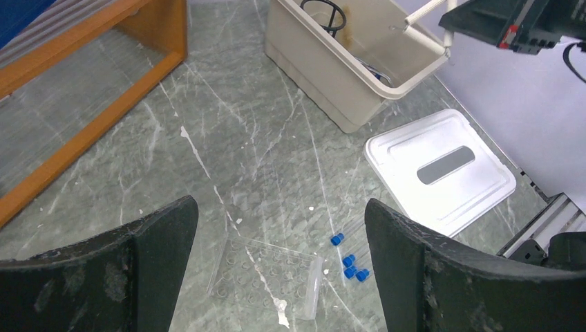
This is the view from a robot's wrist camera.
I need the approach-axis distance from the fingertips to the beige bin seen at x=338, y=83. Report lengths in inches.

12.7 in

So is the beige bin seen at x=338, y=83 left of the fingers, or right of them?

Right

